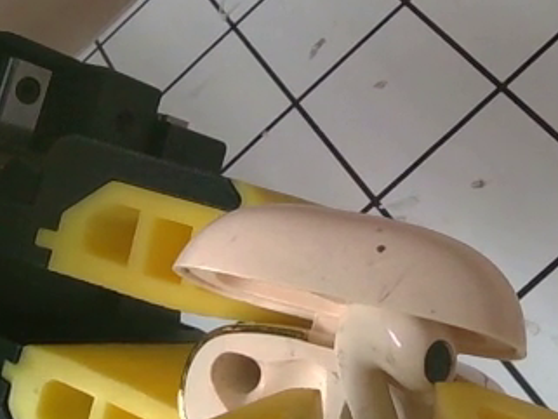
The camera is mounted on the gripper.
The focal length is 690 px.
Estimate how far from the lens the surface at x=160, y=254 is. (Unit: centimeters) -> 12.8
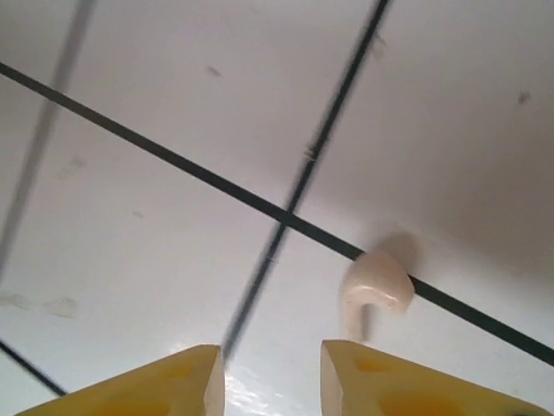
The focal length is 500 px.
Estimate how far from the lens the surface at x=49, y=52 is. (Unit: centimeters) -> 17.8
